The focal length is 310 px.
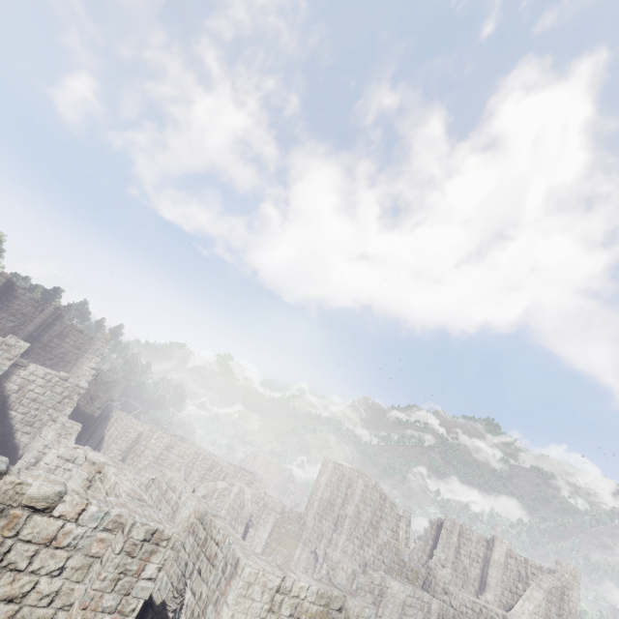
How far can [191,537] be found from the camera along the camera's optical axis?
1197 centimetres

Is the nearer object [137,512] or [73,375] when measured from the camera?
[137,512]

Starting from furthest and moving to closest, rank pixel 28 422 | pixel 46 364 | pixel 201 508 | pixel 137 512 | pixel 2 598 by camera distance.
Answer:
pixel 46 364, pixel 28 422, pixel 201 508, pixel 137 512, pixel 2 598

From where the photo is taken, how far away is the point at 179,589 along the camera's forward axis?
421 inches

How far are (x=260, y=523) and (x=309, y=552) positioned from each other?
6025 millimetres

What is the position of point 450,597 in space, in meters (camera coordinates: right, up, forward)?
(9.61, -19.65, 21.14)

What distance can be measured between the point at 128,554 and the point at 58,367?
29.8m

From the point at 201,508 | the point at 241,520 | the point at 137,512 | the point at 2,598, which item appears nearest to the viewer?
the point at 2,598

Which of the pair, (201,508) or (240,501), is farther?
(240,501)

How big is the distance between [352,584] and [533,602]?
13.4 m

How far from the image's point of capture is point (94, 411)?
120 ft

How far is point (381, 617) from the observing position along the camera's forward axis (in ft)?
60.2

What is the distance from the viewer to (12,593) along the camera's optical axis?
5.92 meters

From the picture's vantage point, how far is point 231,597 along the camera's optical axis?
8492 mm

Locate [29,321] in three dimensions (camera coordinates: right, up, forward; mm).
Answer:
(-25317, -1093, 27984)

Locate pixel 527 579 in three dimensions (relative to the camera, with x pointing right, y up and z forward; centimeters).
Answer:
(1811, -2245, 2570)

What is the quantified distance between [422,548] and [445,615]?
41.4 feet

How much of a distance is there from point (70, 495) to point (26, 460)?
15026mm

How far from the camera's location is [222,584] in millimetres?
8961

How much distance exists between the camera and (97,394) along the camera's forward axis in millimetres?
41438

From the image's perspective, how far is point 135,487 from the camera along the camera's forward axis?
9711 mm

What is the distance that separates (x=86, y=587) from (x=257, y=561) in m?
4.62
